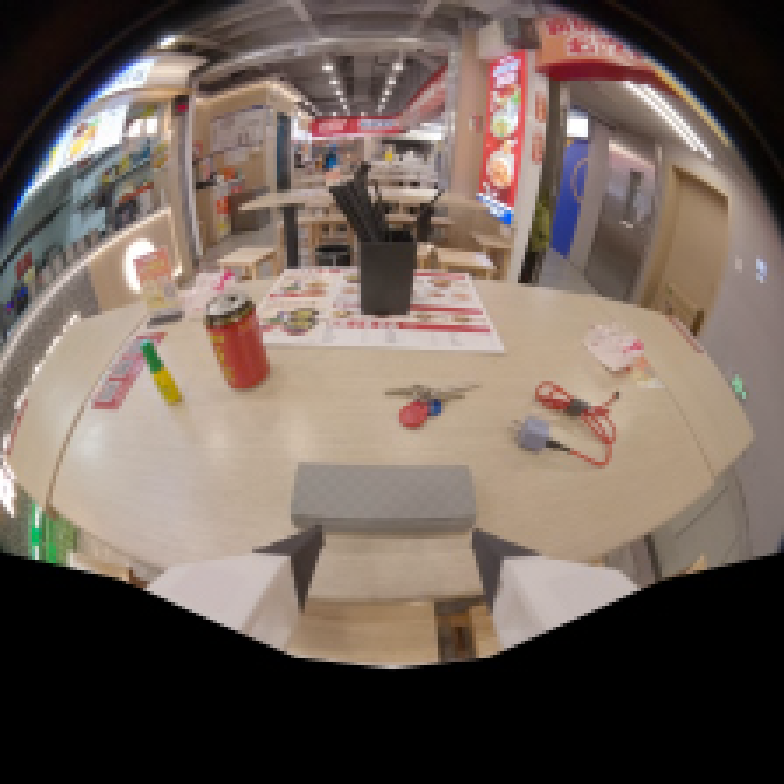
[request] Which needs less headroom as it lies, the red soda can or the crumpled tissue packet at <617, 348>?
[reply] The crumpled tissue packet is less tall.
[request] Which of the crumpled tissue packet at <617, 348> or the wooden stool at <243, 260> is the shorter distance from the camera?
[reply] That would be the crumpled tissue packet.
